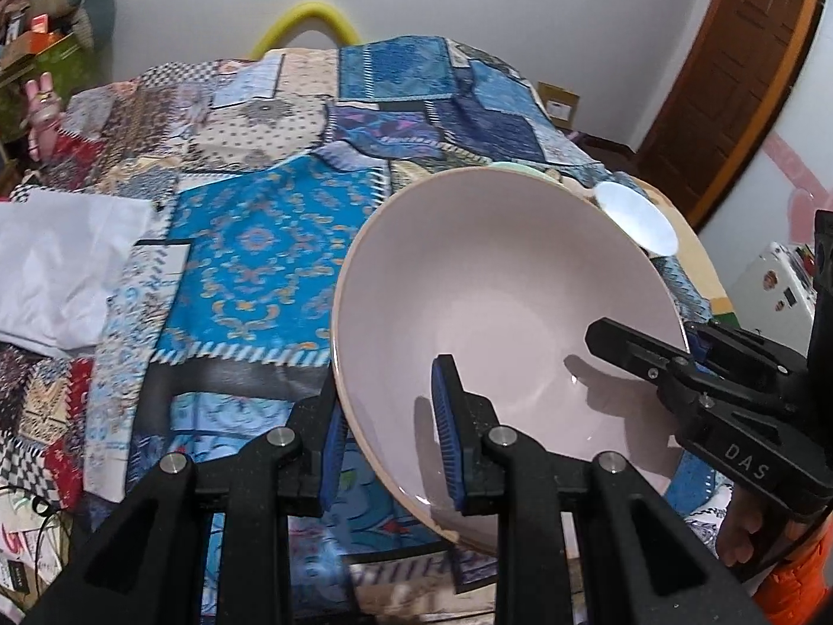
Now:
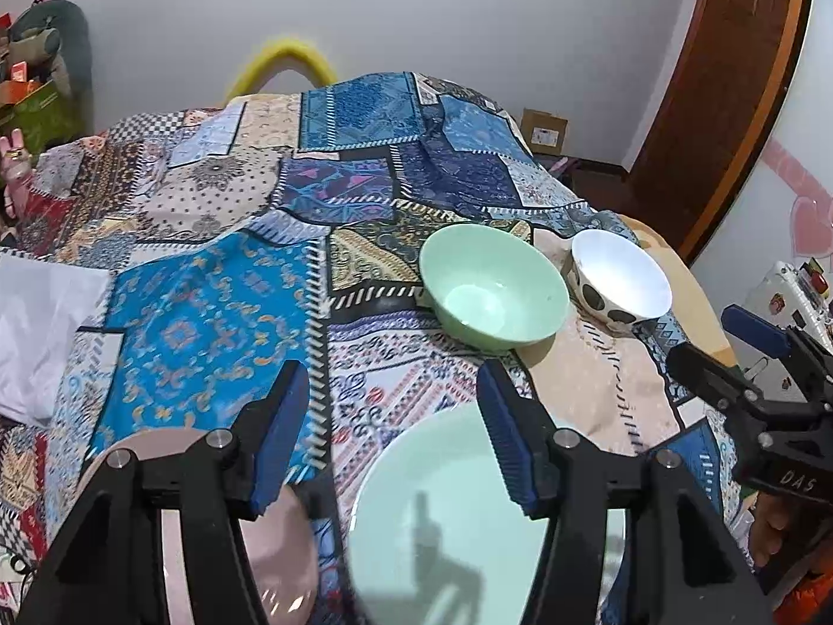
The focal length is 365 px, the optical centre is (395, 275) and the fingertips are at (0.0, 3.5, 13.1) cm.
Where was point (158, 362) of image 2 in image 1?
[236, 262]
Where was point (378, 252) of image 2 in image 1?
[436, 179]
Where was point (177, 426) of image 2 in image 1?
[261, 317]
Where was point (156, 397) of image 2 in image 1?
[236, 292]
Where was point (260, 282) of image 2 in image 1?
[330, 199]
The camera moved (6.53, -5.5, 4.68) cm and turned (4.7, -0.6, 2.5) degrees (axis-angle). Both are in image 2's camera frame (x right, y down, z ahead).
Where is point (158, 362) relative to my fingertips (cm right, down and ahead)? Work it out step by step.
In image 1: (236, 262)
Lens distortion: too large to triangulate
Depth by eye ≈ 25.9 cm
Right of the camera ≈ -20.4 cm
Down from the camera ≈ 7.5 cm
Offset = (right, down, depth) − fingertips = (-20.4, 7.5, 25.9) − (0.0, 3.5, 13.1) = (-20.4, 4.0, 12.8) cm
Between the fingers? no
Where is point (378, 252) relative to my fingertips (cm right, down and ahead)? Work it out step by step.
In image 1: (436, 179)
Lens distortion: small
Without the rotation = (436, 179) rotated by (-4.7, 0.6, -2.5) degrees = (436, 209)
Parallax in x = 436 − 378 = 58 px
Pixels from centre = 436 − 395 = 41 px
Depth = (focal length × move right − pixels from centre × move ahead) / parallax = (365 × 6.53 − 41 × 4.68) / 58 = (2383.45 − 191.88) / 58 = 2191.57 / 58 = 37.8 cm
Right of the camera = (x − centre x) × depth / focal length = (378 − 395) × 37.8 / 365 = -1.8 cm
Down from the camera = (y − centre y) × depth / focal length = (252 − 275) × 37.8 / 365 = -2.4 cm
Offset = (right, down, depth) − fingertips = (-1.8, -2.4, 37.8) − (0.0, 3.5, 13.1) = (-1.8, -5.9, 24.7) cm
Between the fingers? no
